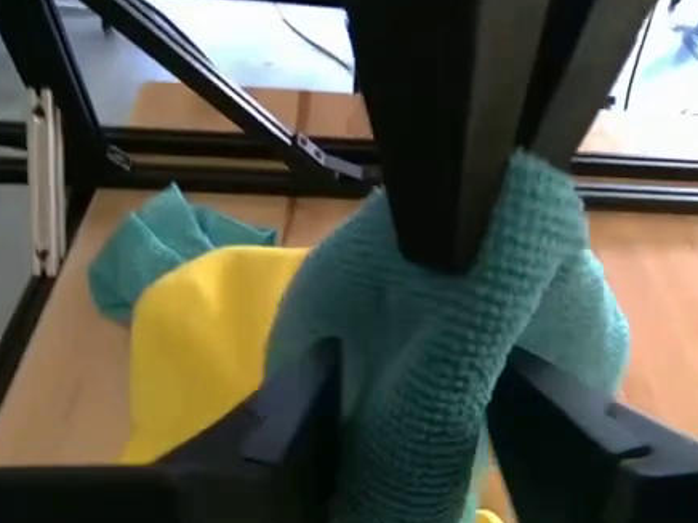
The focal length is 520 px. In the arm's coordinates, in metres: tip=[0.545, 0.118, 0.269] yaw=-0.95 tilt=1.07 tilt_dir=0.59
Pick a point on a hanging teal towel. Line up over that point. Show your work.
Hanging teal towel: pixel (490, 333)
Spot straight below the gripper: (420, 357)
Error right in the picture ~ 0.004 m
Error up in the picture ~ -0.015 m (measured in the arm's xy plane; from this camera angle, the point appears above the landing spot)
Picture right, in the arm's axes = (cos(yaw), sin(yaw)) = (cos(-0.95), sin(-0.95)) = (0.582, -0.813)
Picture up, in the arm's axes = (-sin(yaw), cos(yaw)) = (0.813, 0.582)
Move = error right * picture right + error up * picture up = 0.004 * (0.582, -0.813) + (-0.015) * (0.813, 0.582) = (-0.010, -0.012) m
New position = tip + move = (0.545, 0.118) + (-0.010, -0.012) = (0.535, 0.106) m
Distance to move = sqrt((-0.010)**2 + (-0.012)**2) = 0.016 m
Lined up before moving (within 0.02 m)? 0.016 < 0.02, so yes
